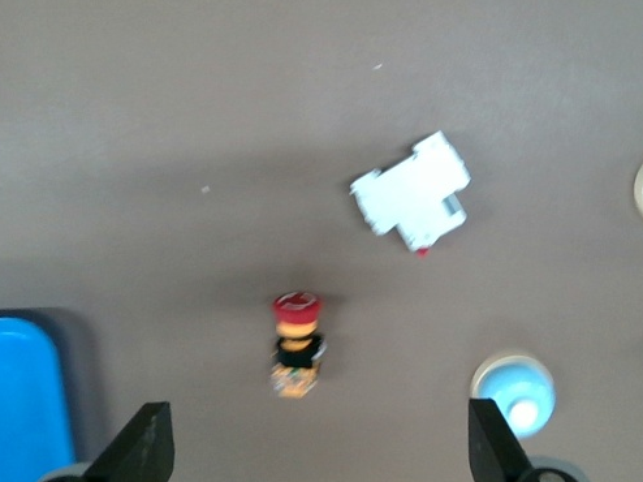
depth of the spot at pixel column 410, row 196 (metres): 0.358
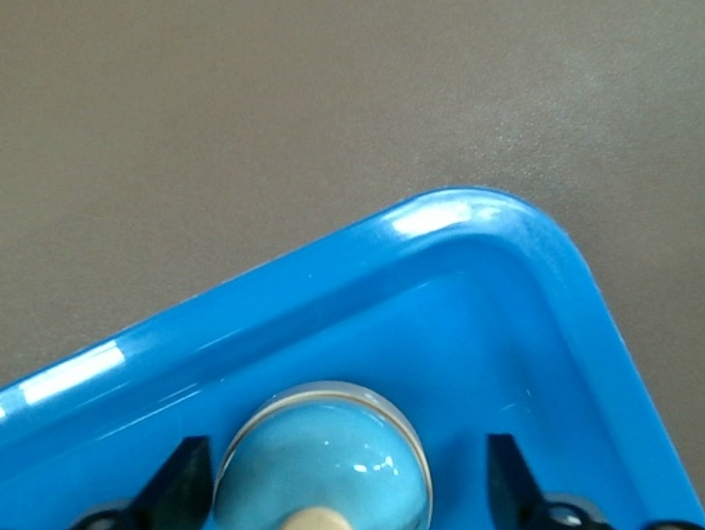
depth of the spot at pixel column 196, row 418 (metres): 0.173
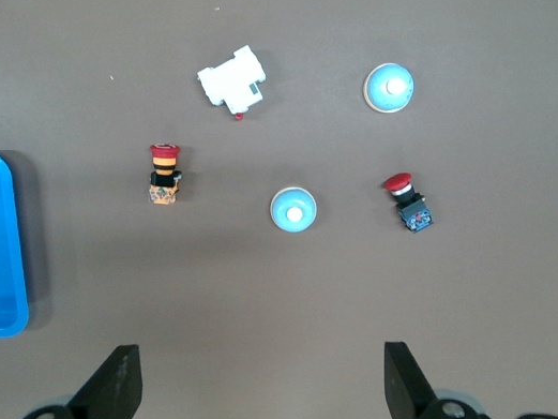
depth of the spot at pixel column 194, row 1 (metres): 0.531
